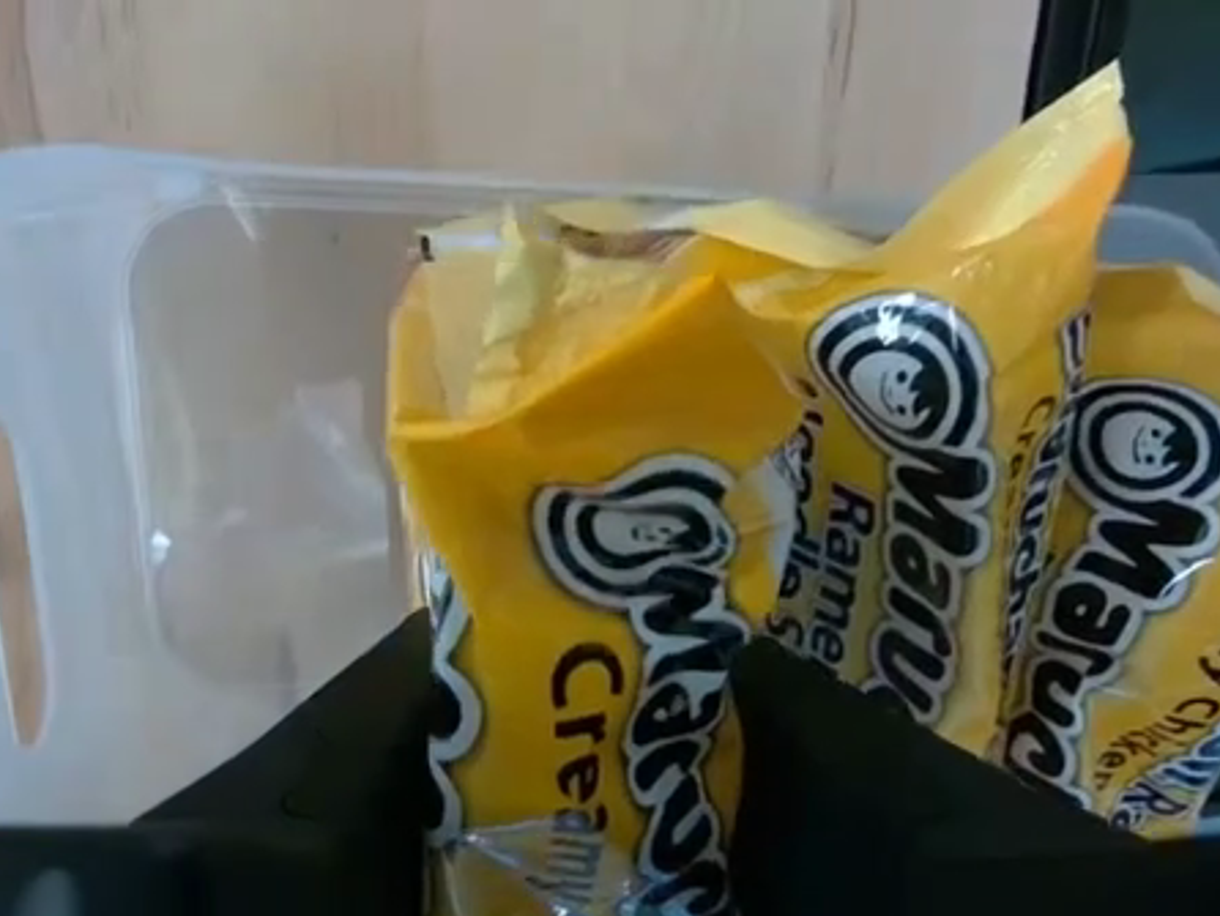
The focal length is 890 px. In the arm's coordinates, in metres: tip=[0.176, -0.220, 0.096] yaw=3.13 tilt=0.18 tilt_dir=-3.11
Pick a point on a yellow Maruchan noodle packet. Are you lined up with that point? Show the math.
Yellow Maruchan noodle packet: at (1215, 504)
Where the gripper would land: (583, 654)
Gap right in the image ≈ 0.082 m
Gap up in the image ≈ 0.016 m
Image right, in the arm's axes = (cos(yaw), sin(yaw)) = (cos(3.13), sin(3.13)) = (-1.000, 0.012)
Image up, in the arm's axes = (-sin(yaw), cos(yaw)) = (-0.012, -1.000)
Move = gap right × image right + gap up × image up = 0.082 × (-1.000, 0.012) + 0.016 × (-0.012, -1.000) = (-0.082, -0.015) m
Target = tip + move = (0.176, -0.220) + (-0.082, -0.015) = (0.094, -0.235) m
Length of the move = √((-0.082)² + (-0.015)²) = 0.083 m
Lined up (within 0.02 m)? 0.083 ≥ 0.02, so no
